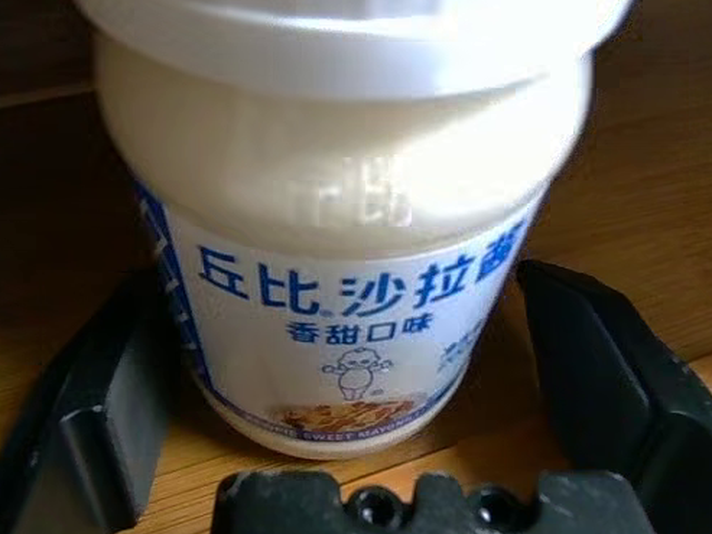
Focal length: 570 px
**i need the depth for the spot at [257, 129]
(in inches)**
2.0 in.

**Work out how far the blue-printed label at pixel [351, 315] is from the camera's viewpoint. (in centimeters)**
6.7 cm.

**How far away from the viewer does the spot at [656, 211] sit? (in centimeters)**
15.0 cm.

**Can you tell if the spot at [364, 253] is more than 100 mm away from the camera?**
No.

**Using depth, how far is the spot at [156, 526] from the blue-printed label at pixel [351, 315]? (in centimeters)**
5.9 cm.

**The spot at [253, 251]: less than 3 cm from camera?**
No.

